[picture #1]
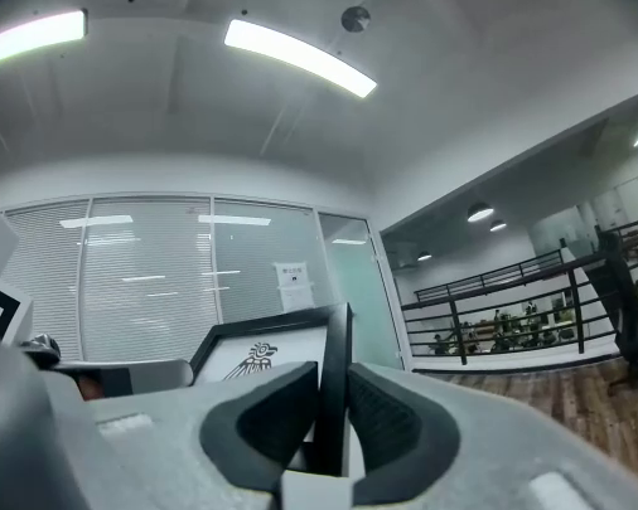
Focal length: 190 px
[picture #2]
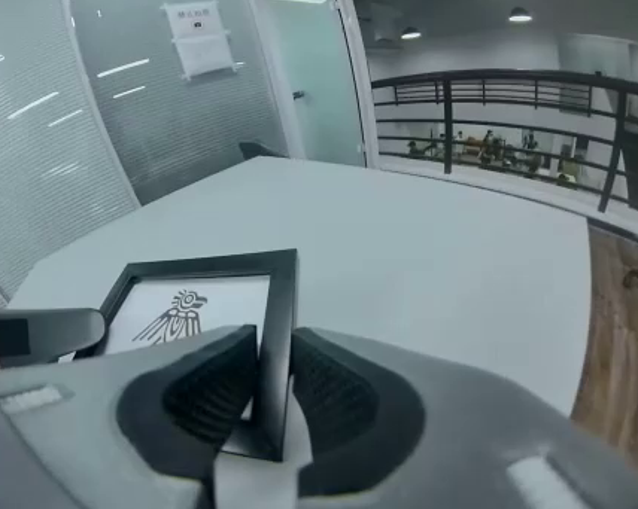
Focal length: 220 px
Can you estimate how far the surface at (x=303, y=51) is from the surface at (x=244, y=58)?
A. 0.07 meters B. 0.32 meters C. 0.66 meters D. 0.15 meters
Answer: C.
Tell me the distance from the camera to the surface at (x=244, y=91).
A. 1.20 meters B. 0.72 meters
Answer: A.
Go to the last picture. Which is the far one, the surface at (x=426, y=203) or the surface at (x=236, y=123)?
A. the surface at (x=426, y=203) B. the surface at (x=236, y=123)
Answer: B.
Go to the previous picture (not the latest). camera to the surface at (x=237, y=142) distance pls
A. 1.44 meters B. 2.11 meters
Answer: B.
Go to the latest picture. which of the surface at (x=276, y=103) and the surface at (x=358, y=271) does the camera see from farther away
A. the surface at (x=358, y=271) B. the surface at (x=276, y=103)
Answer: B.
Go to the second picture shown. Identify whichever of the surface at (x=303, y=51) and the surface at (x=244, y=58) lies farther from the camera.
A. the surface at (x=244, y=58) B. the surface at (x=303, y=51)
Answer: B.
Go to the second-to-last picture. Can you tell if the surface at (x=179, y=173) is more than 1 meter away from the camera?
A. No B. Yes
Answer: B.
